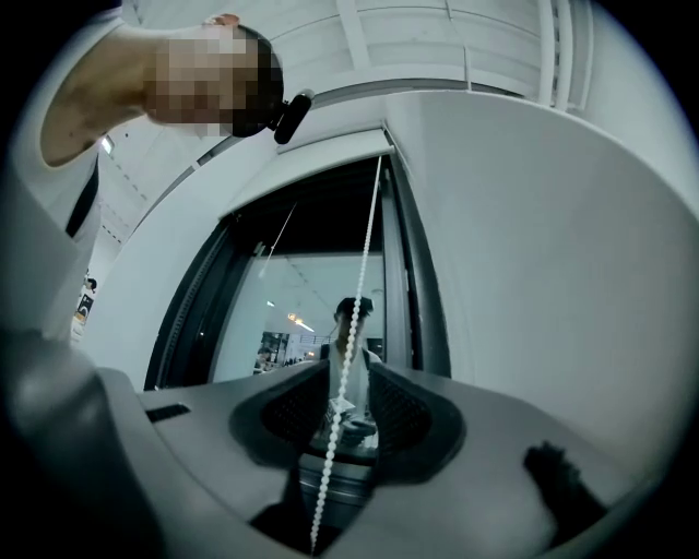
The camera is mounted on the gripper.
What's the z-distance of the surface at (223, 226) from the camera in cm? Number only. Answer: 60.8
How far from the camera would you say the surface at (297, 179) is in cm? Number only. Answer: 53.4
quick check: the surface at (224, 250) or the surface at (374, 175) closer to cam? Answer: surface at (374, 175)
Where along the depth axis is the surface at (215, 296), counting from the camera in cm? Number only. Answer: 53.9
